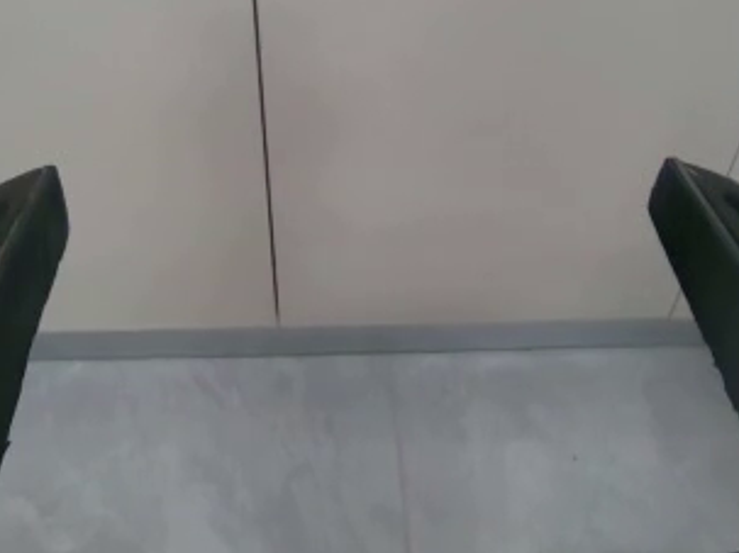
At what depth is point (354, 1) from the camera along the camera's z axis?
0.579m

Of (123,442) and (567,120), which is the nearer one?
(567,120)

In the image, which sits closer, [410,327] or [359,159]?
[359,159]

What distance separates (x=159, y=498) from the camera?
0.834 metres

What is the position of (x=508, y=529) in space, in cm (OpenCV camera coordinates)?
(14.0, 25.8, 83.5)

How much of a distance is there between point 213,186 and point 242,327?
203 millimetres

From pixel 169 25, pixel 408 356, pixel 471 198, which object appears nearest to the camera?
pixel 169 25

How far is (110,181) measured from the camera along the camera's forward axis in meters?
0.680

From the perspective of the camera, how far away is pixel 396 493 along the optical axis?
855 millimetres

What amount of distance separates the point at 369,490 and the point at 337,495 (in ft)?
0.112

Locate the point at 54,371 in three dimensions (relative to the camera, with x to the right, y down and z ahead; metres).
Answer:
(-0.378, 0.114, 0.926)

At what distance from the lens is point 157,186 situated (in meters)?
0.689

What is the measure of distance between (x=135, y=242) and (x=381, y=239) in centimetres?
23.7

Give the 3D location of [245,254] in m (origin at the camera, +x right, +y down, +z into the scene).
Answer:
(-0.122, -0.022, 0.766)

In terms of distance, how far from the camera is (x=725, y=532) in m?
0.848

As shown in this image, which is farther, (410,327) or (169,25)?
(410,327)

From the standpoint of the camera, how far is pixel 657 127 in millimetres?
695

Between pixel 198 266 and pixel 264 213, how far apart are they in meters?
0.096

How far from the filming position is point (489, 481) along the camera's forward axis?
86.9cm

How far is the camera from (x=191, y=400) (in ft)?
3.010

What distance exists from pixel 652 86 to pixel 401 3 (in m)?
0.228

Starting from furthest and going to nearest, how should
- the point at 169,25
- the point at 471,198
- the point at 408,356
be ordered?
1. the point at 408,356
2. the point at 471,198
3. the point at 169,25

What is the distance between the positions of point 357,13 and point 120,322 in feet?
1.389
